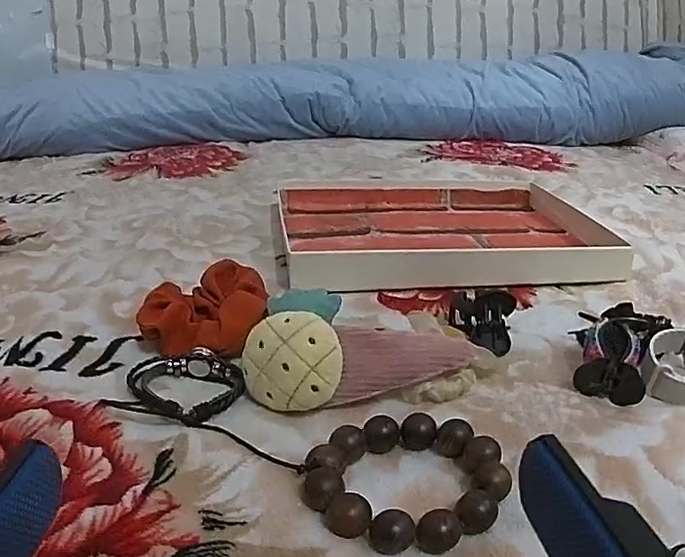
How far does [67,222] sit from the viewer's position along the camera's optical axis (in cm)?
61.1

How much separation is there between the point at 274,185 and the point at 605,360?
54.4 cm

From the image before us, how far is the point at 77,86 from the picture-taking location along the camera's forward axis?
1.040 metres

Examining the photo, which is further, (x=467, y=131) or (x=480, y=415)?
(x=467, y=131)

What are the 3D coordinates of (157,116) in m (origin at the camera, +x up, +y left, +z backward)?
(0.318, 0.357, -1.015)

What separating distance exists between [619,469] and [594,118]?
1.019 m

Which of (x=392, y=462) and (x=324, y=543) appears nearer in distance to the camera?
(x=324, y=543)

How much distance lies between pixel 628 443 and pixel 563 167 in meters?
0.732

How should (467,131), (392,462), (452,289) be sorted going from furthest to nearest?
(467,131) > (452,289) > (392,462)

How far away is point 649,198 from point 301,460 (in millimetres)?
699

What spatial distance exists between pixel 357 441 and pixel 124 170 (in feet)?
2.453

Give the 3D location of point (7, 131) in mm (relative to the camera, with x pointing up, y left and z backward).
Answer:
(313, 689, -981)

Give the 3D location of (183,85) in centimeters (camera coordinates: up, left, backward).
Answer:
(39.3, 31.5, -104.7)

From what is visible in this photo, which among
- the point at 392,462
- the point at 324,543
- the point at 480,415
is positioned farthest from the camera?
the point at 480,415

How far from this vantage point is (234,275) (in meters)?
0.390

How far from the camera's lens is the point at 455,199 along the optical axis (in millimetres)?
677

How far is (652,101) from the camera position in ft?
3.414

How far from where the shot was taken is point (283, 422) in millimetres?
295

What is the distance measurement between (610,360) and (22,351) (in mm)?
388

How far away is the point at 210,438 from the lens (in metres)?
0.276

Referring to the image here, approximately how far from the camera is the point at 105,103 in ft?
3.319

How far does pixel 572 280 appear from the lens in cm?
47.8

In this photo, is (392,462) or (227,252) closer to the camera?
(392,462)
